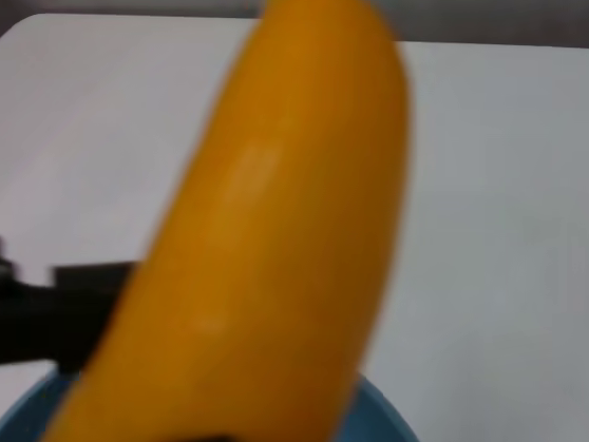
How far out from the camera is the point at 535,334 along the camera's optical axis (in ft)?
0.989

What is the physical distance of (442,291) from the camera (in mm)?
330

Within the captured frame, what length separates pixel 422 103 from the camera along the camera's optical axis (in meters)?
0.437

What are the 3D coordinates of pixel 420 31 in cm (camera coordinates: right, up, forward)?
(10.4, 15.6, 53.3)

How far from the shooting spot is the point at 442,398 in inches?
11.52

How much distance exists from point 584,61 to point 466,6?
4.50 inches

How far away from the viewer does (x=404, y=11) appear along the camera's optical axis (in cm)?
53.1

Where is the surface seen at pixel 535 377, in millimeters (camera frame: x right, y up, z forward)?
(108, -70, 288)

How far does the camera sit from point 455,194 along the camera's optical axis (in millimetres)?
372

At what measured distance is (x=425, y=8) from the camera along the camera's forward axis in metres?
0.521

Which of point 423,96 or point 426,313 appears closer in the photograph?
point 426,313

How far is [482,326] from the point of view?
31.1 cm

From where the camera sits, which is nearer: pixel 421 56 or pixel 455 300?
pixel 455 300

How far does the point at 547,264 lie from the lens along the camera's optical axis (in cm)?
32.6

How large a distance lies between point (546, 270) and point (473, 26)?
0.258m

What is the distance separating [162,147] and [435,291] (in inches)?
9.55

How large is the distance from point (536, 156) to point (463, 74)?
0.323 ft

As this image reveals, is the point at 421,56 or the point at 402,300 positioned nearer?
the point at 402,300

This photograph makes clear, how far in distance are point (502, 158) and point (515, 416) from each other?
0.531ft

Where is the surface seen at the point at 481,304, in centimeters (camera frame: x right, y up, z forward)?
(9.3, -4.1, 31.9)

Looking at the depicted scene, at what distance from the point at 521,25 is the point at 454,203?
0.203m
